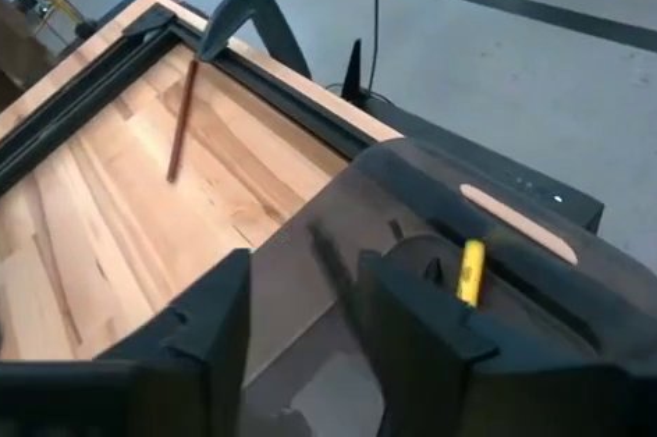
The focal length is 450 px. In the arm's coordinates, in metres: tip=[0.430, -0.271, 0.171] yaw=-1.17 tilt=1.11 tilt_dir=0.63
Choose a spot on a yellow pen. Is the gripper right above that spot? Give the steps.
Yellow pen: pixel (469, 272)
Spot straight below the gripper: (427, 424)
Offset right in the picture ≈ 0.040 m
Offset up in the picture ≈ 0.068 m
Picture right, in the arm's axes = (cos(yaw), sin(yaw)) = (cos(-1.17), sin(-1.17)) = (0.390, -0.921)
Picture up, in the arm's axes = (-sin(yaw), cos(yaw)) = (0.921, 0.390)
Move = offset right × picture right + offset up × picture up = 0.040 × (0.390, -0.921) + 0.068 × (0.921, 0.390) = (0.078, -0.010) m
Target = tip + move = (0.430, -0.271) + (0.078, -0.010) = (0.508, -0.281) m
Distance to move = √(0.078² + (-0.010)²) = 0.079 m
Lined up (within 0.02 m)? 0.079 ≥ 0.02, so no
